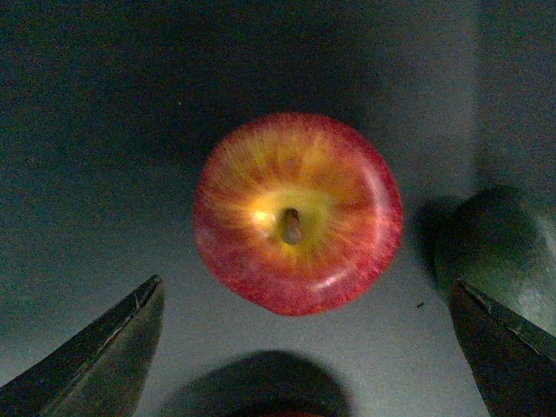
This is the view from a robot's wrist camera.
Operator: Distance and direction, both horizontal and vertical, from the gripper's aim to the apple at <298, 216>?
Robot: 0.1 cm left and 1.2 cm up should do it.
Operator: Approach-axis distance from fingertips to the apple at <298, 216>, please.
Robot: Around 2.1 cm forward.
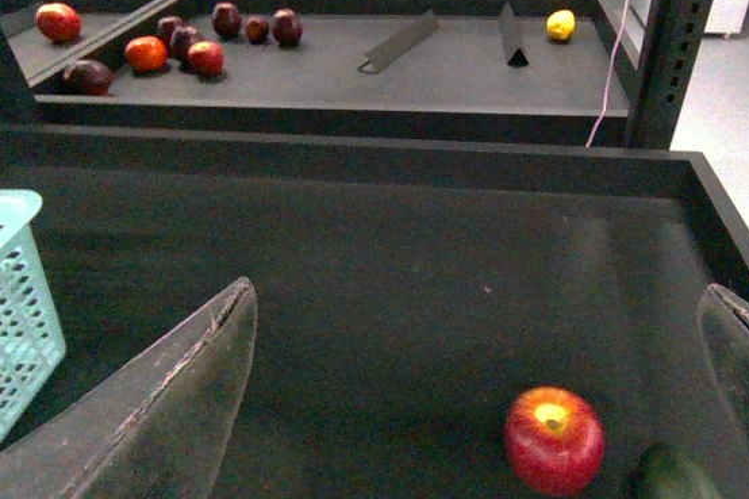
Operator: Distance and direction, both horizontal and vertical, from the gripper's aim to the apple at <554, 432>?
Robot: 9.0 cm right and 32.4 cm down should do it.
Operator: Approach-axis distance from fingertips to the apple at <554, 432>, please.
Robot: Around 19.8 cm forward.
